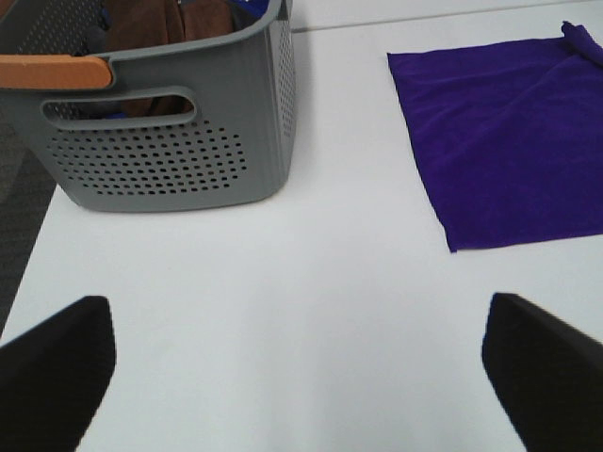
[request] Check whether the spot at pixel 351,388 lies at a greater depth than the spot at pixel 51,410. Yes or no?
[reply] yes
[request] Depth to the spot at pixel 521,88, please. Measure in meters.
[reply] 0.546
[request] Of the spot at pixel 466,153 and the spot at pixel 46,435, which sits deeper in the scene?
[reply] spot at pixel 466,153
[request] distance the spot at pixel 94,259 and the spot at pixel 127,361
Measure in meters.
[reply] 0.116
